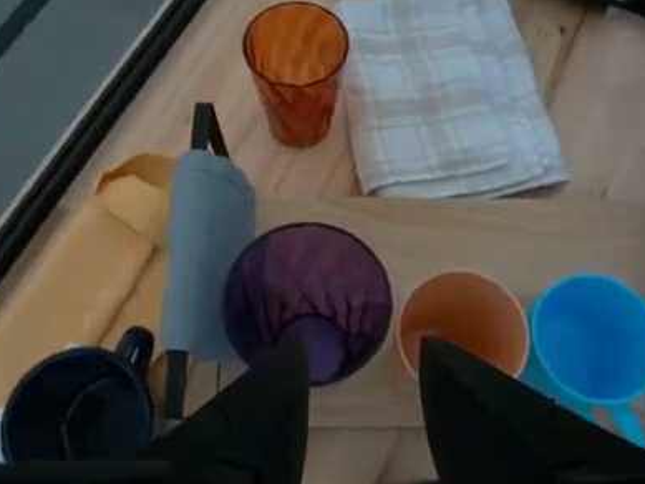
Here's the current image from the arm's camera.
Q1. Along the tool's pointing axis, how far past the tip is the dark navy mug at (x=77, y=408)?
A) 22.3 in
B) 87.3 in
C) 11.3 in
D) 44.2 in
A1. C

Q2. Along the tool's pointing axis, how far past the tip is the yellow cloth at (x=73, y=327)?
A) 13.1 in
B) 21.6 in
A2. A

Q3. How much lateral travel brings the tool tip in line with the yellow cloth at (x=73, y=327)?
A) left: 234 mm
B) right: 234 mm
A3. A

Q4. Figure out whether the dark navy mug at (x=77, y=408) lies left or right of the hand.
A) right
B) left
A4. B

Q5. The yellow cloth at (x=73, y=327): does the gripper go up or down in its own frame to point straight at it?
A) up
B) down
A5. B

